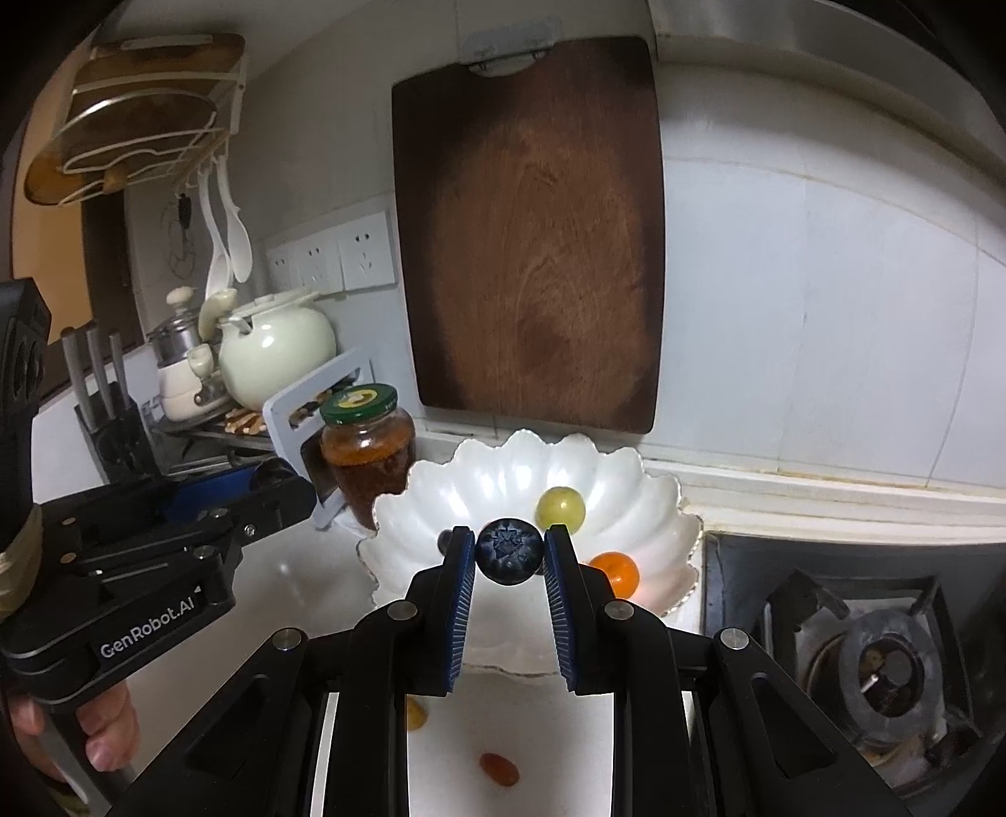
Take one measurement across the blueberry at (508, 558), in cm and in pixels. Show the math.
Actual size: about 2.2 cm
Edge pixels: (508, 518), (508, 586)
Size in pixels = 586 - 518 = 68 px
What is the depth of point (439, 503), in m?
0.391
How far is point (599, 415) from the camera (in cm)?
37.4
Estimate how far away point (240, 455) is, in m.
0.395
